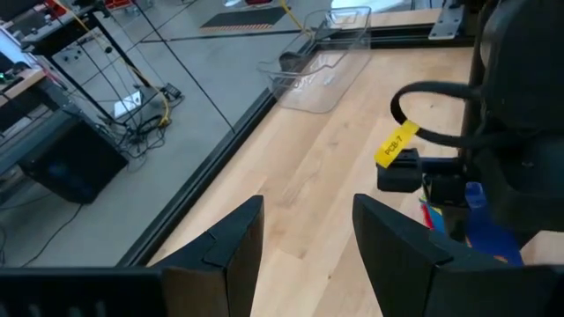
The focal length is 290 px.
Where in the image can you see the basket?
[322, 61]

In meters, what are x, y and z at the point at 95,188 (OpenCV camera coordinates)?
(-1.458, 0.214, 2.187)

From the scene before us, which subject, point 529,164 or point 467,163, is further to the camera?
point 467,163

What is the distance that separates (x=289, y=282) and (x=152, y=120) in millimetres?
2649

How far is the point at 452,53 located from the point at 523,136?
512 mm

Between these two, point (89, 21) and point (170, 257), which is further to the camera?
point (89, 21)

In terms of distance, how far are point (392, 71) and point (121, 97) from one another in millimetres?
2936

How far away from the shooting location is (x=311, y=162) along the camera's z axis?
516mm

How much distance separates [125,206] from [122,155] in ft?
1.81

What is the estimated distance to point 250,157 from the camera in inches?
22.93

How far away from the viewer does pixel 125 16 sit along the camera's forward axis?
5.39 m

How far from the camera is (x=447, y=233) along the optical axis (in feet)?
0.80

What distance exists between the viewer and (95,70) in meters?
3.20

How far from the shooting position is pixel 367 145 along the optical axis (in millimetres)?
497

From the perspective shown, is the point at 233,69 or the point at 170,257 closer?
the point at 170,257

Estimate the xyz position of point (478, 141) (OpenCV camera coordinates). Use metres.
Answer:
(0.122, -0.012, 0.178)

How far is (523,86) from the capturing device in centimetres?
12.1

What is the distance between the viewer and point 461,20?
0.60 m
